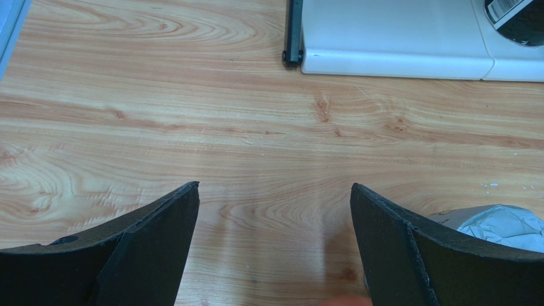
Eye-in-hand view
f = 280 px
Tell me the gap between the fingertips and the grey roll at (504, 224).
About 14.6 centimeters
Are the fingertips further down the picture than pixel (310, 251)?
No
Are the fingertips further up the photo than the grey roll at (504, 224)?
Yes
